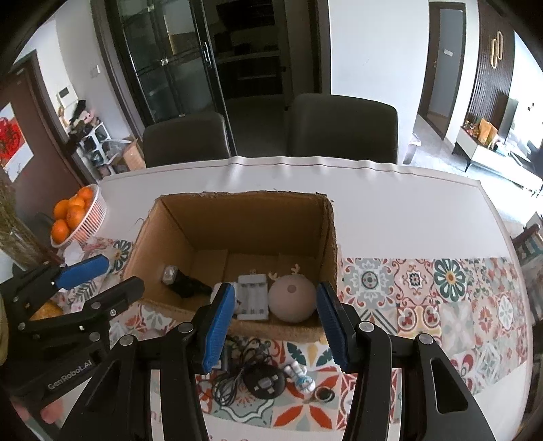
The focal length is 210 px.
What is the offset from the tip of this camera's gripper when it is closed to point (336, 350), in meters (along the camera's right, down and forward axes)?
(0.023, 0.009, -0.060)

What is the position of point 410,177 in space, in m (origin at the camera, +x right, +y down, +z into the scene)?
(0.359, -0.147, 0.453)

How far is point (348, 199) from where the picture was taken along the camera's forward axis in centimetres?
42.6

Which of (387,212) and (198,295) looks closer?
(198,295)

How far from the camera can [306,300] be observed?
27.3 centimetres

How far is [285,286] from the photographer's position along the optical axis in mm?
284

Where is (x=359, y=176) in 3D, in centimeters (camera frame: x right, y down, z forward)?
(20.6, -13.9, 46.6)

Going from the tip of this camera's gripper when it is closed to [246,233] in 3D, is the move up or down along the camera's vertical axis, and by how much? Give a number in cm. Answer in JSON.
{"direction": "up", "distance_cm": 3.6}

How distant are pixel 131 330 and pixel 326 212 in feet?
1.295

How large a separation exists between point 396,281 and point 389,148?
0.487 meters

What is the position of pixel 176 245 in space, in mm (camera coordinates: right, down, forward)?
(-159, 19, 313)

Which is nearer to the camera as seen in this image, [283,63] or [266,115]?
[283,63]

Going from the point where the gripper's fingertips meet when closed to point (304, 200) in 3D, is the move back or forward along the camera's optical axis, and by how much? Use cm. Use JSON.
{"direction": "forward", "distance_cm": 11.0}

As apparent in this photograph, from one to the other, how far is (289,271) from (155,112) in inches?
69.27

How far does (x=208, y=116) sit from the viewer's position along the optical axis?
0.541m

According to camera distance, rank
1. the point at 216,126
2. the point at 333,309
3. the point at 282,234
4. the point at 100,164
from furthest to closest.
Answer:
the point at 100,164, the point at 216,126, the point at 282,234, the point at 333,309

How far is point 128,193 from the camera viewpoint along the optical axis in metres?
0.544

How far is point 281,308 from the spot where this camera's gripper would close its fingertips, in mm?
157

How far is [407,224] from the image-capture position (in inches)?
14.68

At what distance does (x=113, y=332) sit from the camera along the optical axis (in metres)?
0.292

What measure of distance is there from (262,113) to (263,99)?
0.609 metres

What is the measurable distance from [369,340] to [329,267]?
5.78 inches

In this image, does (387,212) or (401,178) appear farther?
(401,178)

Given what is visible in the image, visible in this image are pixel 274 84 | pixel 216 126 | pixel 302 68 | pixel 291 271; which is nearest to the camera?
pixel 291 271

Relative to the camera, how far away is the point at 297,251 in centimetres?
33.1

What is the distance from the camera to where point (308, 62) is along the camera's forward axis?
1014 millimetres

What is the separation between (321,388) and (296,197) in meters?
0.260
